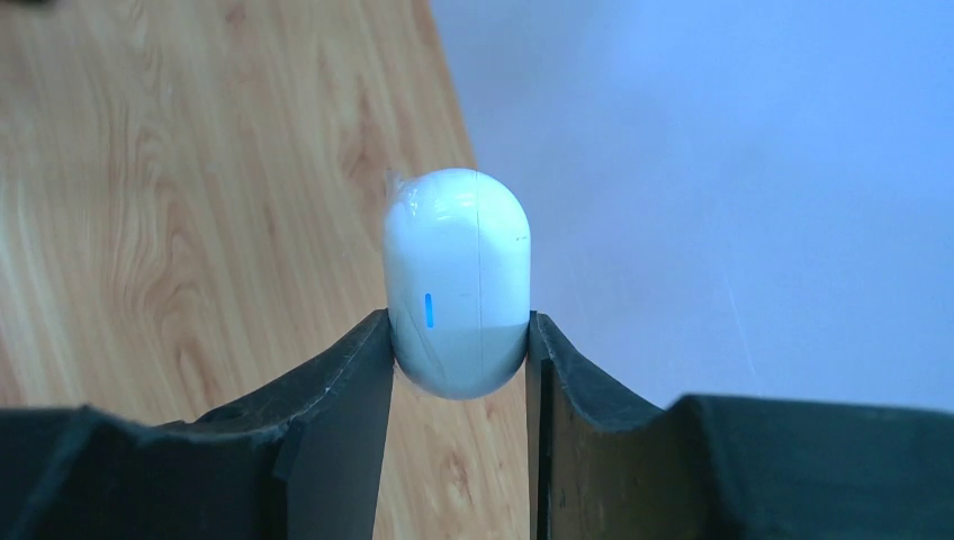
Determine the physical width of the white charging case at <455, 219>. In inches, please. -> 1.5 inches
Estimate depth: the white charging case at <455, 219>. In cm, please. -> 11.7 centimeters
